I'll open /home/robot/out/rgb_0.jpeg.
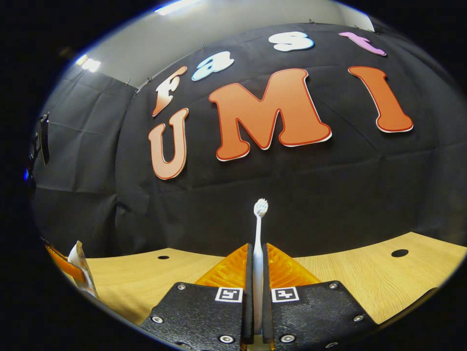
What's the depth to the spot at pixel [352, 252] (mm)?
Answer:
301mm.
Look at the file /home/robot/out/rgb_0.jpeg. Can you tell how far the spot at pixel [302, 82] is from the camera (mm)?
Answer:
350mm.
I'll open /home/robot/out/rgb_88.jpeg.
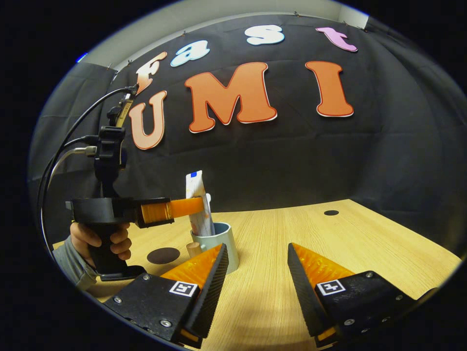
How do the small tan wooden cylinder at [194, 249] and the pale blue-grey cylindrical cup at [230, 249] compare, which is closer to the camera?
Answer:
The small tan wooden cylinder.
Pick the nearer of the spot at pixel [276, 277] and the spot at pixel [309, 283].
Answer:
The spot at pixel [309, 283].
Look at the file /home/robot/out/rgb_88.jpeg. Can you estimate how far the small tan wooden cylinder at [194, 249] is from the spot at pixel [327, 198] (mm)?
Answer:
549mm.
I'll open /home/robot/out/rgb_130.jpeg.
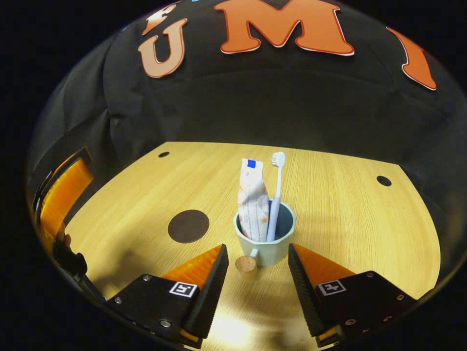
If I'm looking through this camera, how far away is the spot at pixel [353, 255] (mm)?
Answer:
159mm.
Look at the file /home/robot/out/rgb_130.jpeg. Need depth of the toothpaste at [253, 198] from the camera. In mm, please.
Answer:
155mm.
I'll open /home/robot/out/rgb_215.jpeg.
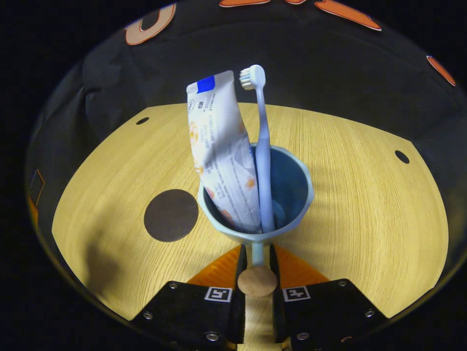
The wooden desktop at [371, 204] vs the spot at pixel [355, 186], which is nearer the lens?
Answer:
The wooden desktop at [371, 204].
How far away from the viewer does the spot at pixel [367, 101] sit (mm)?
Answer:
249mm.
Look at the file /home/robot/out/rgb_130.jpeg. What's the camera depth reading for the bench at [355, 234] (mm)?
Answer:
189mm.
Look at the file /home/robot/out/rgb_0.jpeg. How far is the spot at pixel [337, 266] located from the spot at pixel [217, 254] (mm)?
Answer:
424mm.
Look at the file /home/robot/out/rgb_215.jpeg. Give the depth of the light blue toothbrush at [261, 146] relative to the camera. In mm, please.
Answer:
106mm.
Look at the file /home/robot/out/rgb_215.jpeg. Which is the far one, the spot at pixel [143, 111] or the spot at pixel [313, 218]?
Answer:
The spot at pixel [143, 111].
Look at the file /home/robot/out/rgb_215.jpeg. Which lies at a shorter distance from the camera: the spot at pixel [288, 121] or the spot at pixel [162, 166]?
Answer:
The spot at pixel [162, 166].
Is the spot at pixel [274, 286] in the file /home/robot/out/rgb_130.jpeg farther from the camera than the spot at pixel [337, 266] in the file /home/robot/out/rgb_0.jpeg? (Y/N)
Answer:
N.
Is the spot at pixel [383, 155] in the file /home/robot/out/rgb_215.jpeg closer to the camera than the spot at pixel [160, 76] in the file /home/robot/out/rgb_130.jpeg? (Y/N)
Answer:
Y.
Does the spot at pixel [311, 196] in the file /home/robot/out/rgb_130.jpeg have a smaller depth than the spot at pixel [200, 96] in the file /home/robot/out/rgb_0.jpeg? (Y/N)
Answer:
Y.
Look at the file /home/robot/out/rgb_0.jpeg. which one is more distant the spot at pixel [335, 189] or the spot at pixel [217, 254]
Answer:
The spot at pixel [217, 254].
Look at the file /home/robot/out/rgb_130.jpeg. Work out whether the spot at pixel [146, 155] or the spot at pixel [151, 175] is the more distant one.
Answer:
The spot at pixel [146, 155].
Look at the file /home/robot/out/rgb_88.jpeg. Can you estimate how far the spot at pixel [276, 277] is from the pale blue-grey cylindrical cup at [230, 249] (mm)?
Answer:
92mm.
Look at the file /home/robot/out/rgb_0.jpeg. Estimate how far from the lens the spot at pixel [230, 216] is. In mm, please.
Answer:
487mm.
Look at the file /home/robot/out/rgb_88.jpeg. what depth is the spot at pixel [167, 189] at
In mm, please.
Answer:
693mm.
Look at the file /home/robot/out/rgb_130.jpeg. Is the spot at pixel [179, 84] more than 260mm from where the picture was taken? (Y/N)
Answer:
Y.
